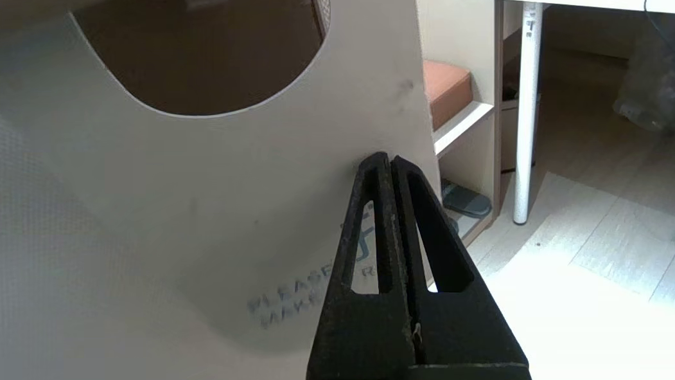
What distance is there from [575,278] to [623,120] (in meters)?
0.775

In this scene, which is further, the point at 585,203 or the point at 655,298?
the point at 585,203

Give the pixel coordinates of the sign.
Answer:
(197,191)

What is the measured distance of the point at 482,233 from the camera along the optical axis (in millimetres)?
1279

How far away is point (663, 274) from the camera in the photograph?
1.051 metres

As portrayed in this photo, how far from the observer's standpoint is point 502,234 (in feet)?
4.139

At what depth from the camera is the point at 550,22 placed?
6.447 ft

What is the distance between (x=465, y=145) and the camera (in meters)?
1.200

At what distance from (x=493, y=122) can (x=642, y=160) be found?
26.02 inches

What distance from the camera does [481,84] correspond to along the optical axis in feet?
3.446

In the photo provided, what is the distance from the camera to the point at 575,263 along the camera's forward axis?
3.717ft

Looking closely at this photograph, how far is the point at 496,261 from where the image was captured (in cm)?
119.8

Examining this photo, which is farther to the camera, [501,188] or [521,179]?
[501,188]

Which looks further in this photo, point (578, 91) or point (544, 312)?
point (578, 91)

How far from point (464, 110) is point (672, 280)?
0.688m

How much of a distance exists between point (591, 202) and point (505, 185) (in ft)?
0.866

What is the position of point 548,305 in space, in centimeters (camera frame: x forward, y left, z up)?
(106.4, -54.9, -30.1)

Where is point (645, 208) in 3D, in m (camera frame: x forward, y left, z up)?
(1.211, -0.925, -0.054)
